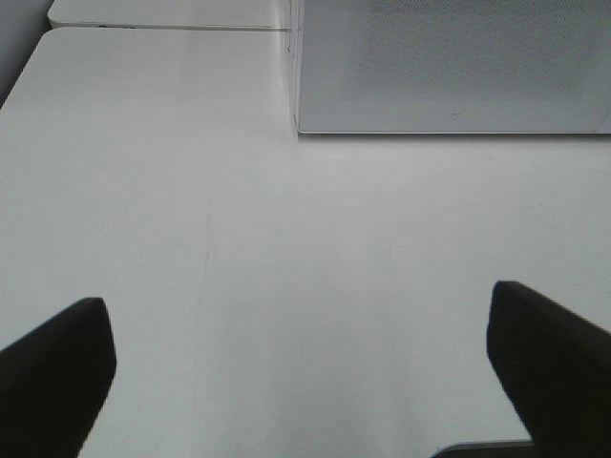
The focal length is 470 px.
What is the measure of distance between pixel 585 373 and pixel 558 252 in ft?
1.308

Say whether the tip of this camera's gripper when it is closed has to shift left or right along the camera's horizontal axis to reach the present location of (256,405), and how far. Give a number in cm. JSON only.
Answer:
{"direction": "left", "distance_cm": 3.4}

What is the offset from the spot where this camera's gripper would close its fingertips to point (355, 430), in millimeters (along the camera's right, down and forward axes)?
(37, 125, 214)

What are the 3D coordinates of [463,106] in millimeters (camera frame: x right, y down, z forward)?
(169, -108, 501)

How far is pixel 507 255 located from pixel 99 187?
0.401 metres

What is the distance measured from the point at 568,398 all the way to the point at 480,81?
43.9cm

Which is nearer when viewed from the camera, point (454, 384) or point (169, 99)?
point (454, 384)

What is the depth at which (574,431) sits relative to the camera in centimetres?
9.0

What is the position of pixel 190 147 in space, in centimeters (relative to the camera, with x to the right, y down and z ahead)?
(-12.6, -6.7, 52.3)

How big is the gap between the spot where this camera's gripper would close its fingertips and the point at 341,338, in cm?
27.1

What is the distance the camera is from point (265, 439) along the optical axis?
12.96 inches

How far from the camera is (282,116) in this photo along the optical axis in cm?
56.1

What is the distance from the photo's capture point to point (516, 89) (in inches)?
19.16

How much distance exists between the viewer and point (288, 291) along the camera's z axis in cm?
40.7

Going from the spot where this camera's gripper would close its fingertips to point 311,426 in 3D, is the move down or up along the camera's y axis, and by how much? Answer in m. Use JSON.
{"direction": "down", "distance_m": 0.123}

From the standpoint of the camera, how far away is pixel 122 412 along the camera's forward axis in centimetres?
33.9

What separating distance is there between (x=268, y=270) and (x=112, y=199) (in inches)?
7.02

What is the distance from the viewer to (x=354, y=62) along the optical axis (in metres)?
0.456

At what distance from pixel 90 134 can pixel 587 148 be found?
55.8 centimetres

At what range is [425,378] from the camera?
36.0cm

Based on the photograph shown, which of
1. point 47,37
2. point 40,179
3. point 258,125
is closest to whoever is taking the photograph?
point 40,179

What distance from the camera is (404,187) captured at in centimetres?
48.9

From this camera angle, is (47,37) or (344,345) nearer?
(344,345)

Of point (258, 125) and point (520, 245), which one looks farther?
point (258, 125)

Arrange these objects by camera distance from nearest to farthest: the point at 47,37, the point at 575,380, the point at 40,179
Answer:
1. the point at 575,380
2. the point at 40,179
3. the point at 47,37

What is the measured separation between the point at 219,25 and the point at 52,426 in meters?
0.679

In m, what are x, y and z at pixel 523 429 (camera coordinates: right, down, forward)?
(0.156, 0.158, 0.339)
